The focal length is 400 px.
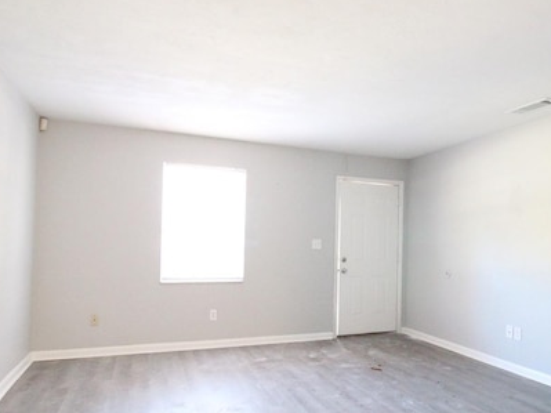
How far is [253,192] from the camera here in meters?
4.96

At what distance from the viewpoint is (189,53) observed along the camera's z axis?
2707 mm

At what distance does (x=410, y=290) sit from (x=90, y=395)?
4.01 metres

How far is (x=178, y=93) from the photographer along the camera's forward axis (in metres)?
3.42

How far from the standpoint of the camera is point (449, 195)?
483cm

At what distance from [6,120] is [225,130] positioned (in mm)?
1950

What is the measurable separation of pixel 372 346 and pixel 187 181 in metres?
2.98

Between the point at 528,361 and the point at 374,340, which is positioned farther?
the point at 374,340

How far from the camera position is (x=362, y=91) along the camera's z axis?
10.5ft

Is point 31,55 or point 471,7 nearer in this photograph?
point 471,7

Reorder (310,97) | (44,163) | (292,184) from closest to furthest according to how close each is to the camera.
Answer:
(310,97) < (44,163) < (292,184)

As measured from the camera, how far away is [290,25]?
2.31 meters

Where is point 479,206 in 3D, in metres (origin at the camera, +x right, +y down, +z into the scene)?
(2.30, 0.00, 4.36)

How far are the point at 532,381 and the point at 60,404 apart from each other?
4.01 metres

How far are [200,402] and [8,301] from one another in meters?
1.79

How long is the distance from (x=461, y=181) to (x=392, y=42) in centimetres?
278

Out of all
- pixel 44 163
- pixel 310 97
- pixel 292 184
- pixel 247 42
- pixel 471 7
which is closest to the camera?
pixel 471 7

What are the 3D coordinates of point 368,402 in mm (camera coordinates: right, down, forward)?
(741, 1562, 3058)

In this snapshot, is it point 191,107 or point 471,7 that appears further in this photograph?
point 191,107

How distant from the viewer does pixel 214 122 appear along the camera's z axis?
4.20 meters

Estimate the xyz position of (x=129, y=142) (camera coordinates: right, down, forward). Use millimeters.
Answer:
(-1576, -678, 4579)

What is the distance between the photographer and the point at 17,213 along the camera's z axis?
363 cm

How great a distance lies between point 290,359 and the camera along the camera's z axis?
4182mm
